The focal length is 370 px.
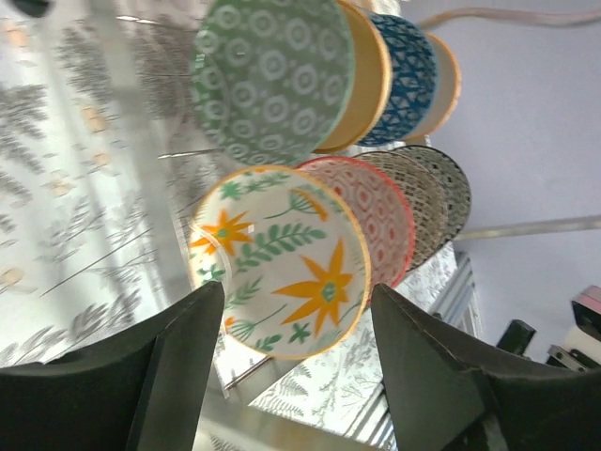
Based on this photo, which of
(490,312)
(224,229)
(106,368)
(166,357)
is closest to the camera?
(106,368)

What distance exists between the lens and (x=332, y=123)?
0.236 m

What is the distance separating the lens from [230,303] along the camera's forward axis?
0.792 feet

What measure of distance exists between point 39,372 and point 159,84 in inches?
10.89

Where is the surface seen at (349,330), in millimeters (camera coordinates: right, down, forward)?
(27, 56, 205)

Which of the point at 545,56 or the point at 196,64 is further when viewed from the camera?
the point at 545,56

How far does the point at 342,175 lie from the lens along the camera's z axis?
0.919ft

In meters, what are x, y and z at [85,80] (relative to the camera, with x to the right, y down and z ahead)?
(-0.143, -0.100, 0.238)

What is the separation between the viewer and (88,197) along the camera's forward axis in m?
0.236

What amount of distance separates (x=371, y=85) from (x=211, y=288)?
19.4 centimetres

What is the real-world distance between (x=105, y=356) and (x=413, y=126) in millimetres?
323

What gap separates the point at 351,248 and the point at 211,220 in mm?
92

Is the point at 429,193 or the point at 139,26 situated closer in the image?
the point at 139,26

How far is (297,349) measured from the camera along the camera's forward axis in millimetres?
220

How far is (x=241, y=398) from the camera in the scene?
0.320 m

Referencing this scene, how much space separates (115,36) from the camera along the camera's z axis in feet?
0.835

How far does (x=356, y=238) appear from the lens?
0.202 meters

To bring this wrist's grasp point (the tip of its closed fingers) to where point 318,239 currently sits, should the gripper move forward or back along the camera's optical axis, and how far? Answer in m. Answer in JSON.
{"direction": "forward", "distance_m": 0.070}

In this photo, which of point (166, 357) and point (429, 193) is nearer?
point (166, 357)

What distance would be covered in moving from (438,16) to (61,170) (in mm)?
653

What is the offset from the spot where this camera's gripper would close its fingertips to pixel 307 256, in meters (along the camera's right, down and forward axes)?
(0.007, -0.003, 0.077)

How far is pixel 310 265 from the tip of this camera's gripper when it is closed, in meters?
0.077

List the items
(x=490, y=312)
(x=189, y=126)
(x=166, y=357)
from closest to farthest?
(x=166, y=357), (x=189, y=126), (x=490, y=312)

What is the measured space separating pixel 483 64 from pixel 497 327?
543 millimetres

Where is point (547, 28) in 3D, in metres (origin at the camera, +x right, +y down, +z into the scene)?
(0.377, -0.310, 0.553)

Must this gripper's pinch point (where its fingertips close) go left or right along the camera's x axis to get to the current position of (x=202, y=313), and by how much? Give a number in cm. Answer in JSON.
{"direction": "left", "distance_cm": 2.9}

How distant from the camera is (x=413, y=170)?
0.330 m
